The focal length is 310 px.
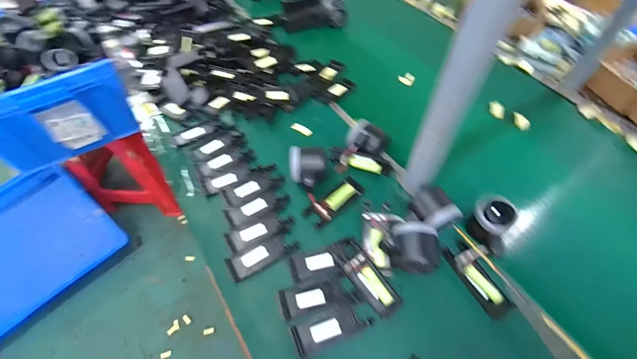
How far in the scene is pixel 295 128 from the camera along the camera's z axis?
1.962 feet

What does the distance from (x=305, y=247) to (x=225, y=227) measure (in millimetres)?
123

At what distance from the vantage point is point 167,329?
3.504 feet

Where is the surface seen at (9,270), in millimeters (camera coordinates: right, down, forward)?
(-1079, 318, 1083)

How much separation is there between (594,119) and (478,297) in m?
0.476

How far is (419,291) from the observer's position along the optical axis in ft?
1.361

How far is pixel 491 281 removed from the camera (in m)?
0.427

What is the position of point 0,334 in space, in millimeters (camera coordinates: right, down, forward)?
(-1034, 503, 1007)

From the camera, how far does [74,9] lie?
83.0cm

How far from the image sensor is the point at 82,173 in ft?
3.755

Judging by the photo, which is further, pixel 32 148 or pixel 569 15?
pixel 32 148

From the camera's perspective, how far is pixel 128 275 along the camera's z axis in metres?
1.163

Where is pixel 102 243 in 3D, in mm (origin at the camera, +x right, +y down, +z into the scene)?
(-819, 243, 1175)

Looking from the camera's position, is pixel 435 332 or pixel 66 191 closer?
pixel 435 332

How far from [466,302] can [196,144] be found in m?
0.507

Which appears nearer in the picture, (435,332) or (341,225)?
(435,332)

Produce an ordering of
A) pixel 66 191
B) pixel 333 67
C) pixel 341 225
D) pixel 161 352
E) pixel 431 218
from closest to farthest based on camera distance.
1. pixel 431 218
2. pixel 341 225
3. pixel 333 67
4. pixel 161 352
5. pixel 66 191

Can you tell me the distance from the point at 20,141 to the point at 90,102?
0.709 ft

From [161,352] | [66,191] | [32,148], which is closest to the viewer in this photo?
[32,148]

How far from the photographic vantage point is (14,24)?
2.480 feet

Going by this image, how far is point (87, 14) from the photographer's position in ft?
2.776

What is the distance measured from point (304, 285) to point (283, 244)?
6.8cm

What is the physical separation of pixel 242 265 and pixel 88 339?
3.344 ft
